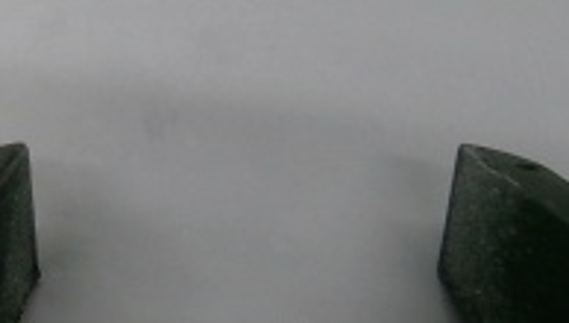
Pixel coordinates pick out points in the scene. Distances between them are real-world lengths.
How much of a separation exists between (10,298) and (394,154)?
73 millimetres

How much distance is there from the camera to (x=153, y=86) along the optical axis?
0.395 feet

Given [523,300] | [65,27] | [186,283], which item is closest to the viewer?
[523,300]

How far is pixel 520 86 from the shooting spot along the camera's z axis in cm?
13.3

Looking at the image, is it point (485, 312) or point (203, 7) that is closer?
point (485, 312)

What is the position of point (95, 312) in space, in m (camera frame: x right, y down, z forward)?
(-0.030, 0.024, 0.099)

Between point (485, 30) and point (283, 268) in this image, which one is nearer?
point (283, 268)

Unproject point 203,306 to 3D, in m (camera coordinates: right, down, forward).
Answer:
(-0.013, 0.024, 0.103)

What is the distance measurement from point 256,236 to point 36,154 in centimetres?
4.2

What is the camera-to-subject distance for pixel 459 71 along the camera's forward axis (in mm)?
132

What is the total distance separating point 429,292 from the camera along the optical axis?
0.360 ft

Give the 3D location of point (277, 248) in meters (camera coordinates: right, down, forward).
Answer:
(-0.002, 0.015, 0.109)

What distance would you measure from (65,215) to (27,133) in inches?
0.72

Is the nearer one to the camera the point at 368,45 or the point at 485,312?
the point at 485,312

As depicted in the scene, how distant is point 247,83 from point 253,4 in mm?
20

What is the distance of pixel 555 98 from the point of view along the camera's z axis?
0.133m

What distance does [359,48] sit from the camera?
0.432 ft

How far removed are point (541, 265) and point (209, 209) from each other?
5.3 centimetres

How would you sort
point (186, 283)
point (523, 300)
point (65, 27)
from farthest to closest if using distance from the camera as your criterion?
point (65, 27)
point (186, 283)
point (523, 300)

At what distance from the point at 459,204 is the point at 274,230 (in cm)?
3.2

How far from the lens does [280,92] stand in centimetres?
12.4

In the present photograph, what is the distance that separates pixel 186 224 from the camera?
109mm

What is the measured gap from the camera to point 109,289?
3.99 inches
